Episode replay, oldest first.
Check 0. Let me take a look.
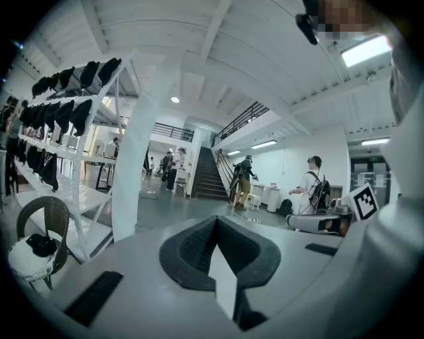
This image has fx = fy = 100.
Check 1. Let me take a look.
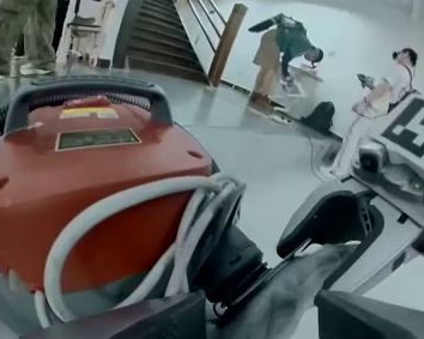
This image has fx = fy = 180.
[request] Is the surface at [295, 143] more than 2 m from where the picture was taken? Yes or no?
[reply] no
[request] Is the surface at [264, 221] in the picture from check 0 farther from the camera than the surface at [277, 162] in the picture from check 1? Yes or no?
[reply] yes
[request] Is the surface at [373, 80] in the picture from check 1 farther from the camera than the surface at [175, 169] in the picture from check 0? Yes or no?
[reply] no
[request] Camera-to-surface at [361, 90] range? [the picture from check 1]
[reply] roughly 2.15 m
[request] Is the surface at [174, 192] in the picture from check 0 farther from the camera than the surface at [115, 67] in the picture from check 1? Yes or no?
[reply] yes
